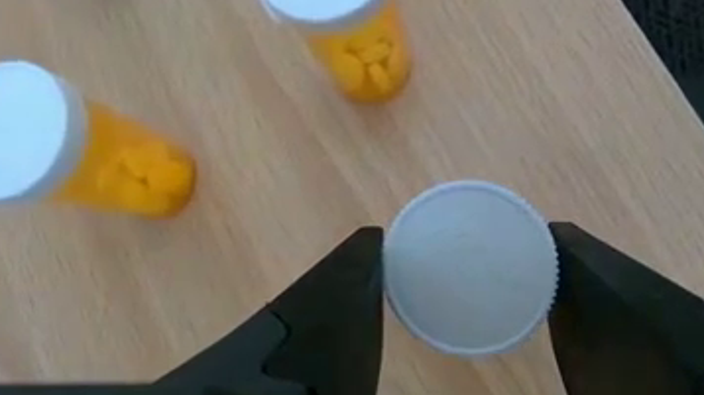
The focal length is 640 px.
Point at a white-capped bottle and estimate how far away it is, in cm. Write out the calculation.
Position in the image: (470, 266)
Endpoints: (469, 179), (469, 354)
Apparent span = 354 − 179 = 175 px
Real span ≈ 2.8 cm
Depth = focal length × real span ÷ apparent span = 640 × 2.8 ÷ 175 = 10.2 cm
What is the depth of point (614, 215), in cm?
16.3
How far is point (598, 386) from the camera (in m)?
0.08
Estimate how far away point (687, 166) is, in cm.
16.4
